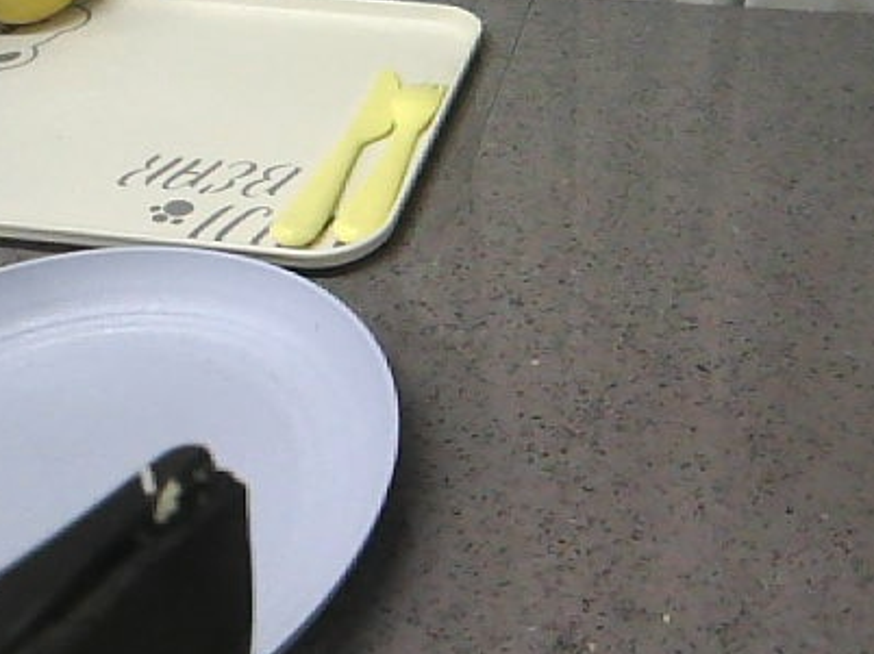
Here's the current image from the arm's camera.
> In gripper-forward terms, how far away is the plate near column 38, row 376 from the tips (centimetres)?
Something like 26.9 cm.
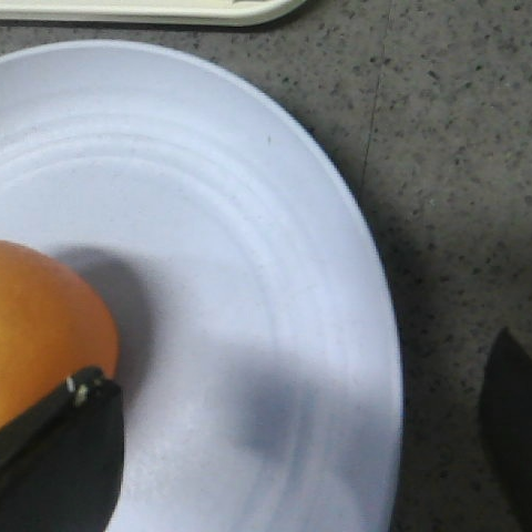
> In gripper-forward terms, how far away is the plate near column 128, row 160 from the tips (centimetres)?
Something like 10.1 cm.
